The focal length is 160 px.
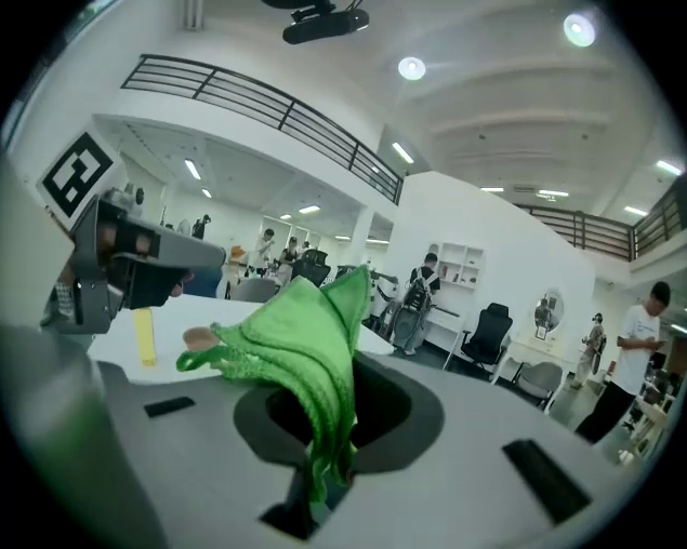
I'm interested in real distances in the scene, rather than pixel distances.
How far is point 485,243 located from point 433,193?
1.460 m

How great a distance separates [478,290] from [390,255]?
187.7 centimetres

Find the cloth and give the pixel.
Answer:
(301, 335)

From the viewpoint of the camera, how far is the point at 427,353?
234.8 centimetres

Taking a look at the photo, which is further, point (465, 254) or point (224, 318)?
point (465, 254)

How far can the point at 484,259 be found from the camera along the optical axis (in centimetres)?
206.6

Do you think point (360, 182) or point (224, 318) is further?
point (360, 182)

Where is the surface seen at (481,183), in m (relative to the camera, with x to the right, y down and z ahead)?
(5.530, -3.622, 4.815)

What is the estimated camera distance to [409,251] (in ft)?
10.218

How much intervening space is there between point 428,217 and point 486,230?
3.604ft

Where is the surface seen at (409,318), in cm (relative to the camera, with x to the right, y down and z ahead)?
(96.7, 64.5, 226.1)

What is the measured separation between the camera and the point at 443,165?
177.80 inches

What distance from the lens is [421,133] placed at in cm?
359.2

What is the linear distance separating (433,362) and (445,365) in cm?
19.7

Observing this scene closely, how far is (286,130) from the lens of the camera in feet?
6.747

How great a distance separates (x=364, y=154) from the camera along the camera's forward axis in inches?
117.27

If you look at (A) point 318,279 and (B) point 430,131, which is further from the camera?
(B) point 430,131

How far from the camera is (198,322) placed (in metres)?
0.477
